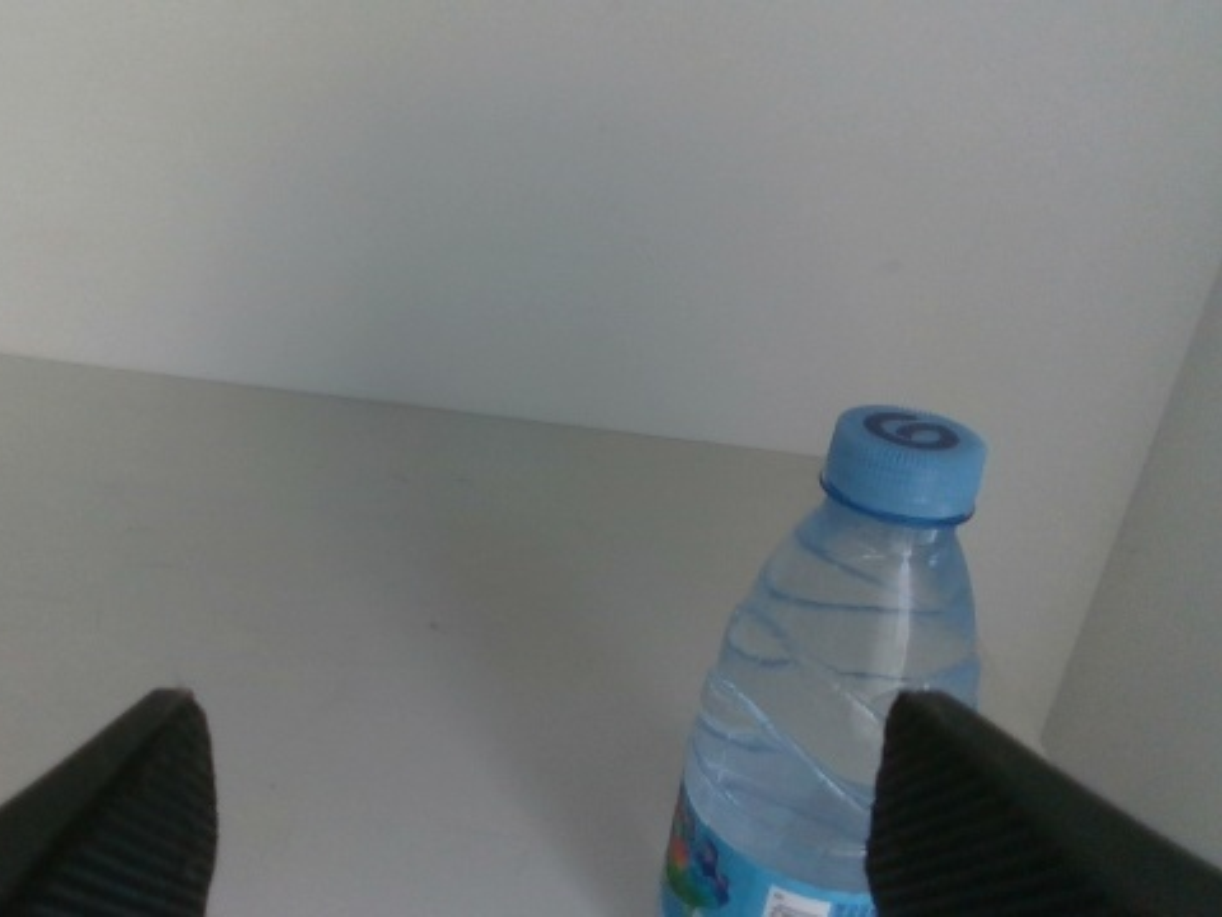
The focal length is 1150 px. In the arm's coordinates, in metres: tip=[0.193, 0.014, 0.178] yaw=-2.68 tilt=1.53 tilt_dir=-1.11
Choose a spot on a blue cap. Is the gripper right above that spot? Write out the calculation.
Blue cap: at (907, 457)
Where the gripper would land: below the picture
Error right in the picture ≈ 0.077 m
Error up in the picture ≈ 0.117 m
Picture right, in the arm's axes = (cos(yaw), sin(yaw)) = (cos(-2.68), sin(-2.68)) = (-0.895, -0.445)
Picture up, in the arm's axes = (-sin(yaw), cos(yaw)) = (0.445, -0.895)
Move = error right × picture right + error up × picture up = 0.077 × (-0.895, -0.445) + 0.117 × (0.445, -0.895) = (-0.017, -0.139) m
Target = tip + move = (0.193, 0.014) + (-0.017, -0.139) = (0.176, -0.125) m
Length of the move = √((-0.017)² + (-0.139)²) = 0.140 m
Lined up (within 0.02 m)? 0.140 ≥ 0.02, so no
